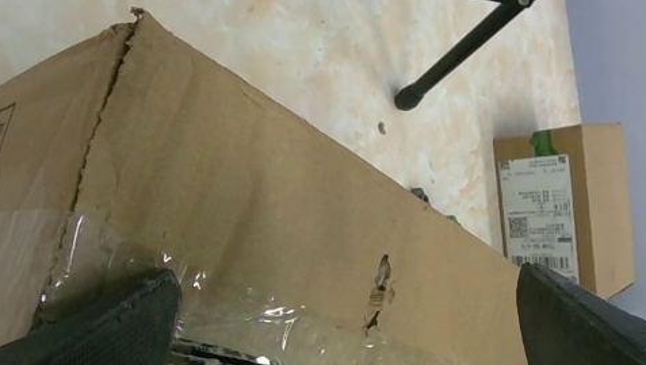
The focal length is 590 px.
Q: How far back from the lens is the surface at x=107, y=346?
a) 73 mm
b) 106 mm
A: b
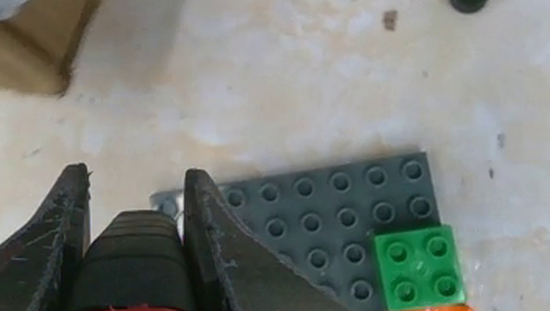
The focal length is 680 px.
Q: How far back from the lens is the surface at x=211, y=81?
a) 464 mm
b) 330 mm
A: b
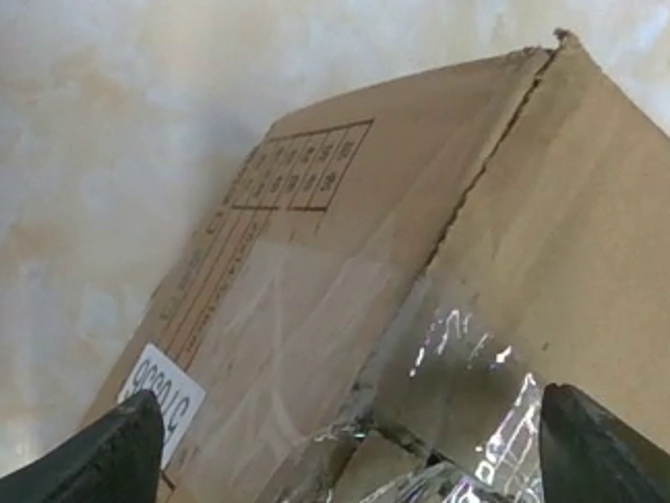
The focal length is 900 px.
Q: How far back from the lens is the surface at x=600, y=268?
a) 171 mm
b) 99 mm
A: a
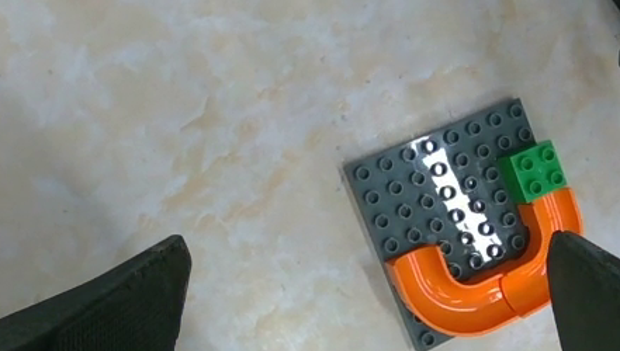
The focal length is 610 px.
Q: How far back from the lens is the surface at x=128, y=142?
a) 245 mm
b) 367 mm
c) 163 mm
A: b
